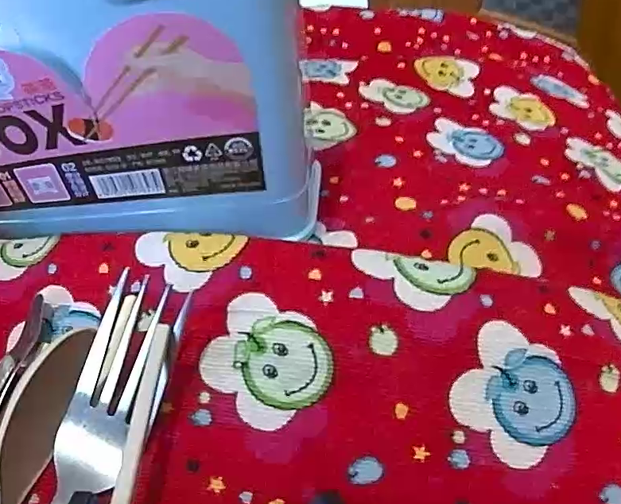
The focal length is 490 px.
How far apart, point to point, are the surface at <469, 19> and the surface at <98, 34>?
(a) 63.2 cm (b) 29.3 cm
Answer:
b
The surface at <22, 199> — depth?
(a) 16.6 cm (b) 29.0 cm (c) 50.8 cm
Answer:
a
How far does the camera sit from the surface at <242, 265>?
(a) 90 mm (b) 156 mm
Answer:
b
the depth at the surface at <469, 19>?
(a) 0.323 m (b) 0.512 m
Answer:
a
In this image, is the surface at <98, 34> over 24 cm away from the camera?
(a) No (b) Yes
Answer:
a
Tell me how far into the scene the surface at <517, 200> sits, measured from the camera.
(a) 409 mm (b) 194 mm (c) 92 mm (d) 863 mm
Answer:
b
